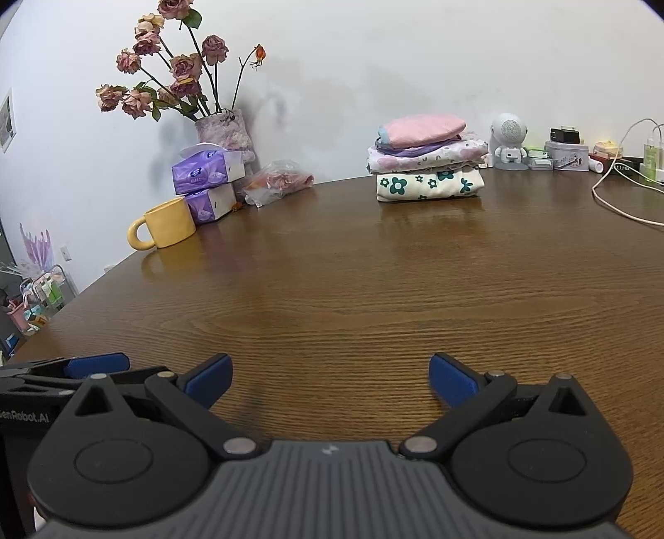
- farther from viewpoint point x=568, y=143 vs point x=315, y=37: Point x=315, y=37.
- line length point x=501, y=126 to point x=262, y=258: 22.7 in.
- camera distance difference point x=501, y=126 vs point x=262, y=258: 6.6 in.
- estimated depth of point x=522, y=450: 1.9 in.
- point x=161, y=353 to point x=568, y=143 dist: 32.7 in.
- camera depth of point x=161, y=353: 9.1 in.
